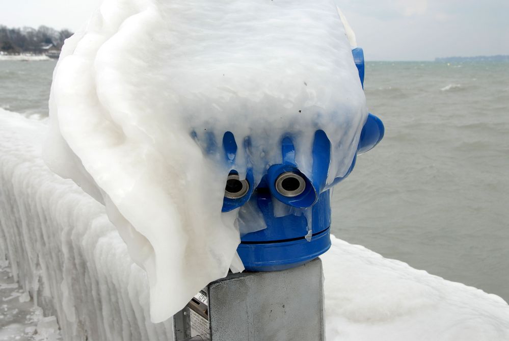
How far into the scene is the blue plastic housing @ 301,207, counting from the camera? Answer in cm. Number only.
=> 99
